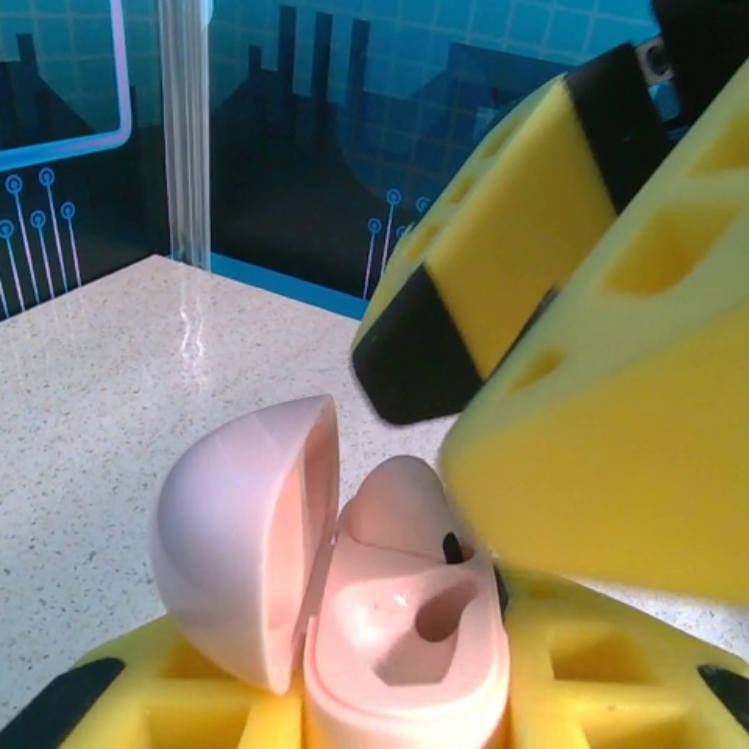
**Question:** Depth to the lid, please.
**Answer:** Approx. 5.6 cm.

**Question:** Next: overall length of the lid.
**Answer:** Approx. 2.9 cm.

